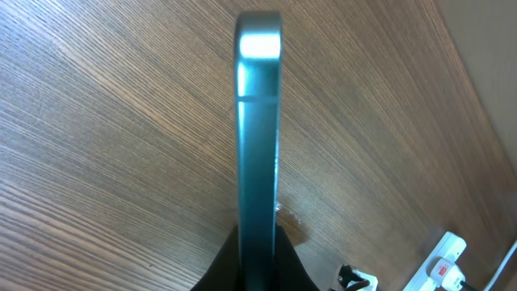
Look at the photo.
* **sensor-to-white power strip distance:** 0.53 metres
